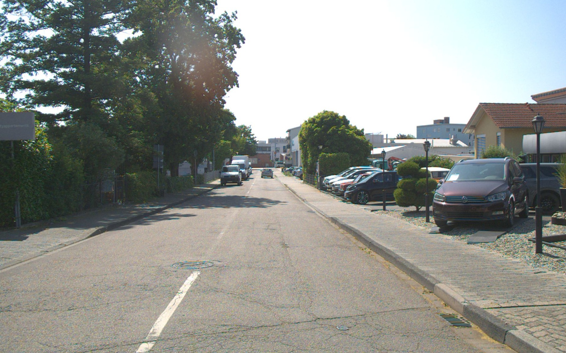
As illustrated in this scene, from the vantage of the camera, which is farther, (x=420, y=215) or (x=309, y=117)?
(x=309, y=117)

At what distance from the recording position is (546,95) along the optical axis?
50.7m

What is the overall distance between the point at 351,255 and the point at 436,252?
155cm

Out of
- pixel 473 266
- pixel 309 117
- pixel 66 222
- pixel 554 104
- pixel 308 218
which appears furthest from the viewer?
pixel 554 104

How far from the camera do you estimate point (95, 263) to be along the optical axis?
852 cm

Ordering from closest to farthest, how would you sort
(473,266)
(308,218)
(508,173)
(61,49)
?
(473,266), (508,173), (308,218), (61,49)

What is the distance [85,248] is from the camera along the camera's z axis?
1028cm

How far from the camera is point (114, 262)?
843 cm

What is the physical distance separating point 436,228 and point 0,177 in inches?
443

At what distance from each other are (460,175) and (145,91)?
19326mm

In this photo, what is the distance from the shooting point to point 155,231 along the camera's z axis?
13.2 meters

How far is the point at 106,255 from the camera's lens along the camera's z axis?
942 cm

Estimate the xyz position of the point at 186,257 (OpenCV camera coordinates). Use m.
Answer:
(-1.71, 1.38, 8.97)

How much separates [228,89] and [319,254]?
2482cm

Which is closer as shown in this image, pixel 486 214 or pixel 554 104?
pixel 486 214

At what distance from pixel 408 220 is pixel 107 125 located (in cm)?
1433

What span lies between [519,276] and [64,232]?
10.4 m

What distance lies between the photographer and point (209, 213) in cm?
1931

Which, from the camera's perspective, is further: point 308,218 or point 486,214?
point 308,218

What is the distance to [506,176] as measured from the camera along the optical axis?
12.2 metres

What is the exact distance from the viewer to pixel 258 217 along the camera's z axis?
675 inches

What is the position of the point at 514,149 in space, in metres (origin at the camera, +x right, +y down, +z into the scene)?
(19.25, -2.12, 41.25)

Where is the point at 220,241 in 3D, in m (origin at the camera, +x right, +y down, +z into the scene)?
(-1.40, 1.39, 11.28)
